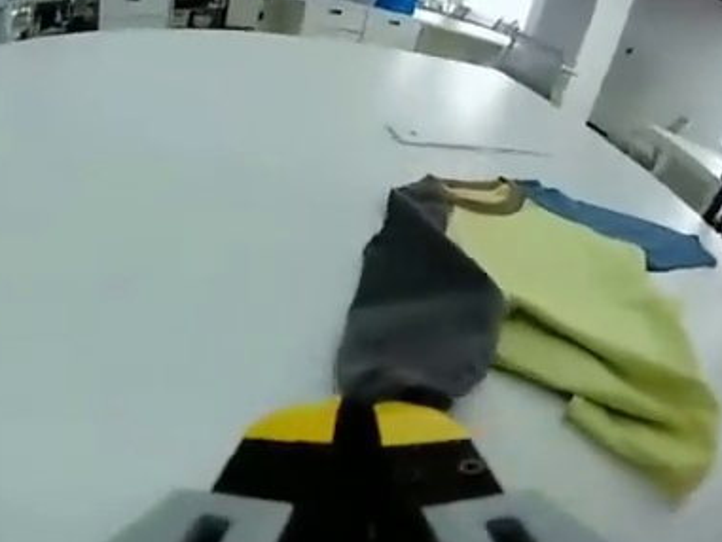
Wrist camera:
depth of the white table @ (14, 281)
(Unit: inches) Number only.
7.7
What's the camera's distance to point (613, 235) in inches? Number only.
17.4
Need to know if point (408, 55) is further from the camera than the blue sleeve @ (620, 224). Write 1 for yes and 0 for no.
1
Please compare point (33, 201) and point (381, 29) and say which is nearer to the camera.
point (33, 201)
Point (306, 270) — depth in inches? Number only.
11.0
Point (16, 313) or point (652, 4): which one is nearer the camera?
point (16, 313)
